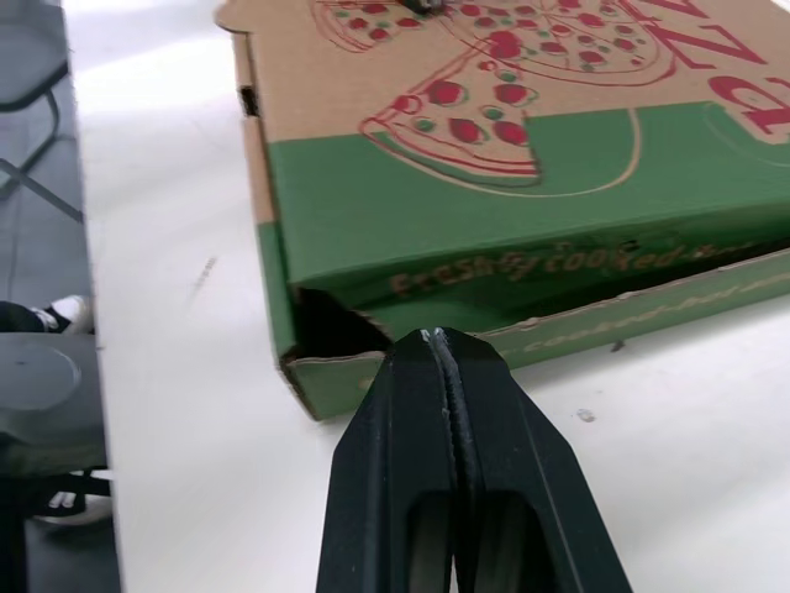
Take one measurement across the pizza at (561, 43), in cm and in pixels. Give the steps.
Actual size ≈ 6.8 cm
Edge pixels: (465, 43), (659, 43)
Apparent size = 659 - 465 = 194 px
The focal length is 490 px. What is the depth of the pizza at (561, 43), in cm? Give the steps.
Depth = focal length · actual size / apparent size = 490 · 6.8 / 194 = 17.2 cm
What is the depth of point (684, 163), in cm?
13.1
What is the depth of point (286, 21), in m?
0.168
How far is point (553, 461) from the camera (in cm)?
6.4
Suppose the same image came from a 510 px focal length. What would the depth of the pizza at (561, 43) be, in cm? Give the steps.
Depth = focal length · actual size / apparent size = 510 · 6.8 / 194 = 17.9 cm
